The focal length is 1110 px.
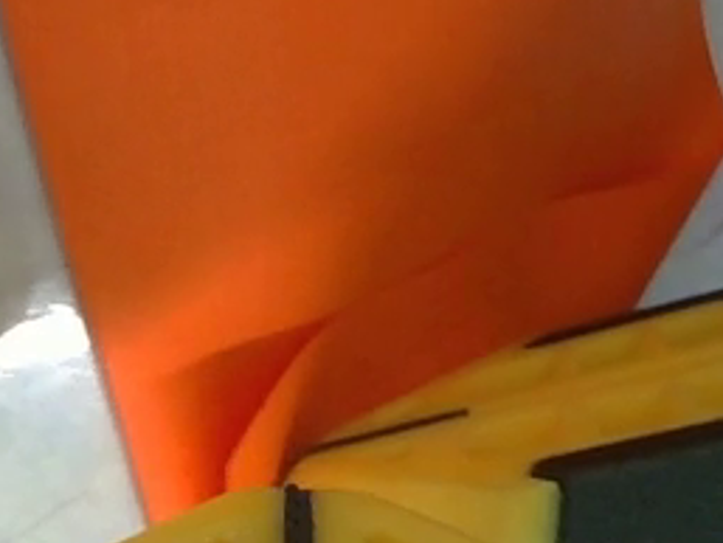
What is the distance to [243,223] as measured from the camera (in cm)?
11.8

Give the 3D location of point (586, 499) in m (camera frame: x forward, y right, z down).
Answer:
(0.105, 0.020, 0.020)

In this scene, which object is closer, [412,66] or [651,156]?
[412,66]

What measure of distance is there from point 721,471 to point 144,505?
61mm

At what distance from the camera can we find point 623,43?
146mm

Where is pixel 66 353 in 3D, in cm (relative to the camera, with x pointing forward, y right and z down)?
(11.1, -3.0, 0.8)

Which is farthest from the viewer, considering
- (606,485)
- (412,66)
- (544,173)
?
(544,173)

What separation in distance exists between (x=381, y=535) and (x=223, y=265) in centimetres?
4.3

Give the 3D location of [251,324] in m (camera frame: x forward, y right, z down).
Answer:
(0.125, -0.012, 0.006)

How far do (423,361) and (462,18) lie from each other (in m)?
0.044

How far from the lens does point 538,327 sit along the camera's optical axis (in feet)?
0.509

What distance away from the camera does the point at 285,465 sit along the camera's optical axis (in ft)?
0.438

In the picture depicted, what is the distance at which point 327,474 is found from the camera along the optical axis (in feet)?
0.418

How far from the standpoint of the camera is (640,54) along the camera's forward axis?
0.488 feet

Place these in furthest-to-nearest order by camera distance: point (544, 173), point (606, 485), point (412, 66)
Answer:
point (544, 173)
point (412, 66)
point (606, 485)

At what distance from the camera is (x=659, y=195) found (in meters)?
0.163

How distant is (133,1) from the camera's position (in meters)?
0.100

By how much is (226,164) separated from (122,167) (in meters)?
0.012

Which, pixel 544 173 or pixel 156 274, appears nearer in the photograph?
pixel 156 274

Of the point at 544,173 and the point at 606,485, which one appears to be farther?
the point at 544,173

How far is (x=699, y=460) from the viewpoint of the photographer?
103 mm

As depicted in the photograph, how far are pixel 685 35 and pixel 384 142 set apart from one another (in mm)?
54

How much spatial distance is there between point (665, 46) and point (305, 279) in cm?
6.3
